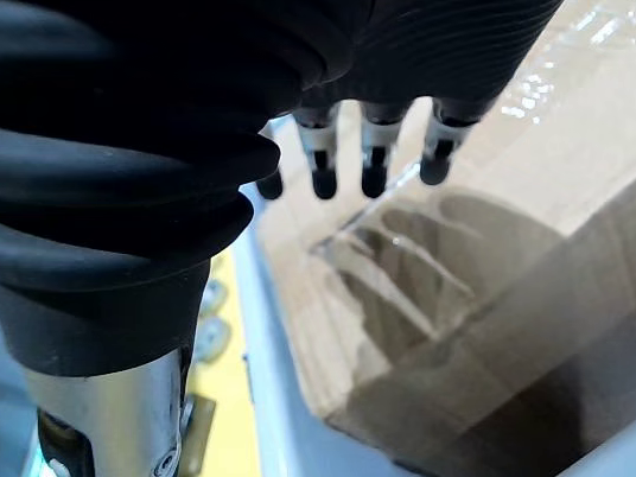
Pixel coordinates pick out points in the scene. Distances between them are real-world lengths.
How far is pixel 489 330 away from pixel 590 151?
0.267 feet

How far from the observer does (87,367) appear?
0.213ft

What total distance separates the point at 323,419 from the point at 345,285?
5.9 centimetres

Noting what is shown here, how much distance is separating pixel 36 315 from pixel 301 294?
0.130 m

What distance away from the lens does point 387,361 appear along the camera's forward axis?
147mm

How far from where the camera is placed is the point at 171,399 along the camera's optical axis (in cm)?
8.2

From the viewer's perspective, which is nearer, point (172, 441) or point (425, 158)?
point (172, 441)

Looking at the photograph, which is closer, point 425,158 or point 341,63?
point 341,63

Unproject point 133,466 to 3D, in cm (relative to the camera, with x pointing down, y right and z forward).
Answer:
(5.2, -4.2, 8.3)

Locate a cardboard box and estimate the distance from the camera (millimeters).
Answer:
(578, 208), 132 millimeters

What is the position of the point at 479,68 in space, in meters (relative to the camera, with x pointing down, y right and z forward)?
(-0.041, 0.039, 0.084)

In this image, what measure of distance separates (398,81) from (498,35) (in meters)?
0.024

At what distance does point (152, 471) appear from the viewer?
89 mm

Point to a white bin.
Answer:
(269,412)

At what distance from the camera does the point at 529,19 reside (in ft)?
0.229

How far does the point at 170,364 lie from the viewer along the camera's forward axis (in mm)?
76

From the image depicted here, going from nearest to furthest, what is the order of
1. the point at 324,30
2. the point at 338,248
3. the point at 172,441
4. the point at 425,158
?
the point at 324,30, the point at 172,441, the point at 425,158, the point at 338,248

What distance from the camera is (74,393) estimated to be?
6.8 cm

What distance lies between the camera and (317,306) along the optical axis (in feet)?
0.567
